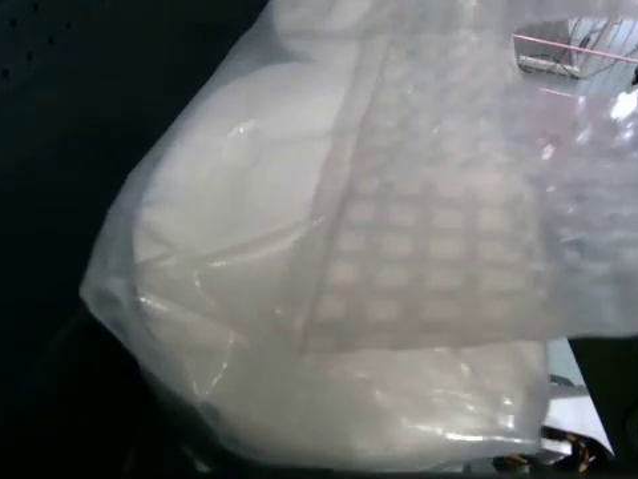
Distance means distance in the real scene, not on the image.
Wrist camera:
What is the Euclidean distance between the spot at [118, 97] and the spot at [75, 139]? -> 5.0 centimetres.
What is the distance between the camera and the spot at [118, 97]? -> 33.2 centimetres.
Find the distance between the spot at [75, 139] and the camera. -> 30.4 centimetres.
